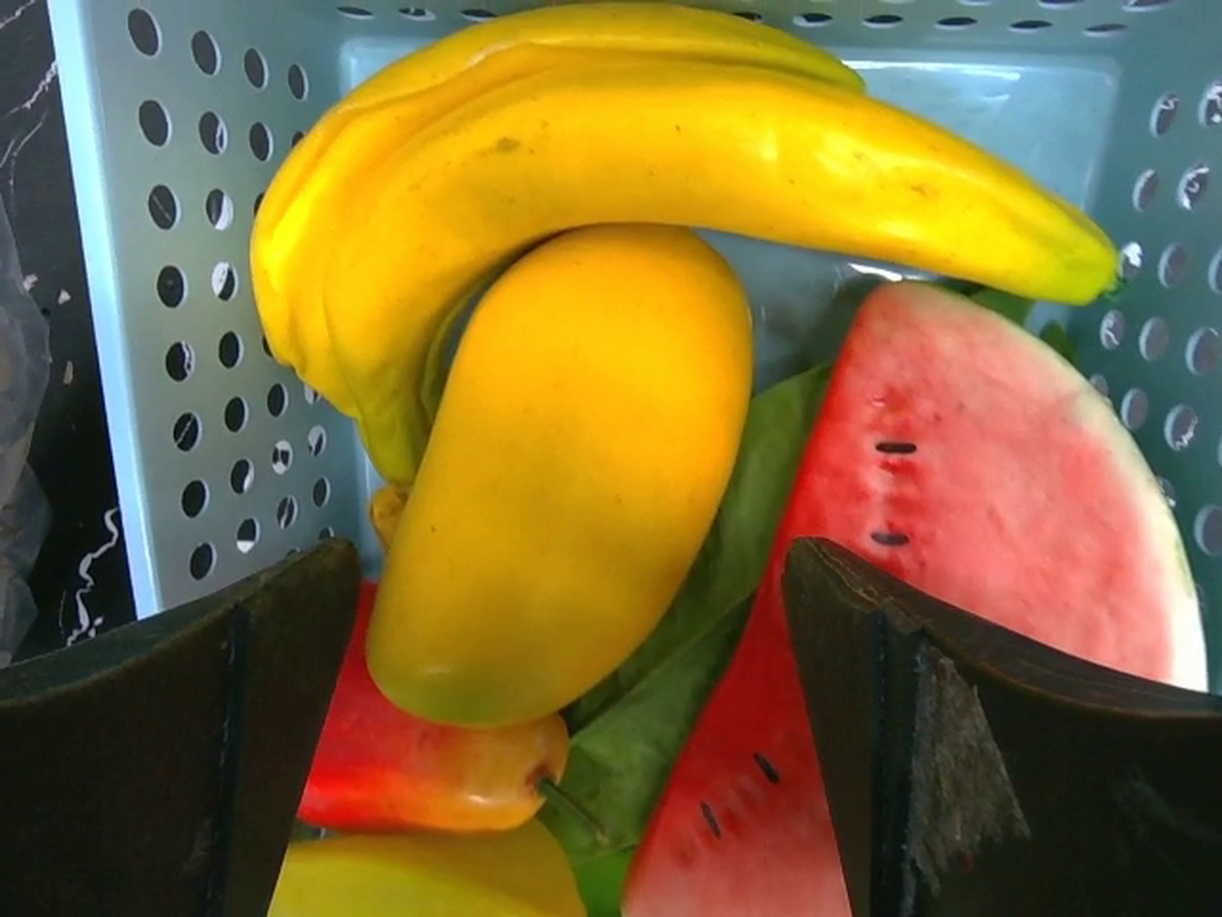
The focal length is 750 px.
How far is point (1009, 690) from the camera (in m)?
0.072
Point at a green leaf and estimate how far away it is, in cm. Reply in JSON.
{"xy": [631, 726], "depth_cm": 17.4}
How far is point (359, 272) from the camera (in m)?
0.148
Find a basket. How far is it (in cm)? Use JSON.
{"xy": [1096, 94], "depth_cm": 17.0}
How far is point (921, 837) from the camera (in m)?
0.090
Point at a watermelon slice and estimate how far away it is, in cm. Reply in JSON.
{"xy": [965, 459], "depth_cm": 13.7}
